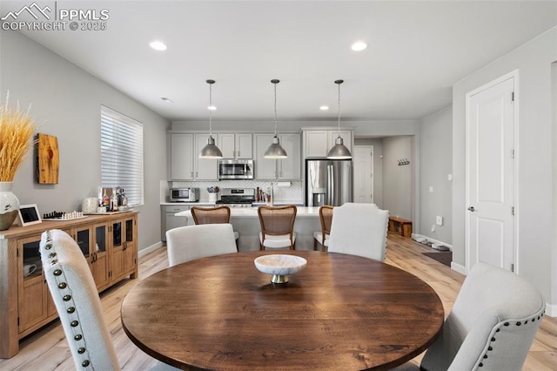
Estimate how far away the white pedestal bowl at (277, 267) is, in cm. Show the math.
Opposite edges: (253, 263), (307, 263)
True span ≈ 24.5 cm
Span in pixels = 307 - 253 = 54 px
Focal length ≈ 280 px
Distance from the camera = focal length × true span / span in pixels = 280 × 24.5 / 54 = 127.0 cm
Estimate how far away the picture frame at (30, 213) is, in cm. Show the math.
Opposite edges: (18, 216), (39, 212)
True span ≈ 17.4 cm
Span in pixels = √((39 - 18)² + (216 - 212)²) = 21 px
Distance from the camera = focal length × true span / span in pixels = 280 × 17.4 / 21 = 232.0 cm
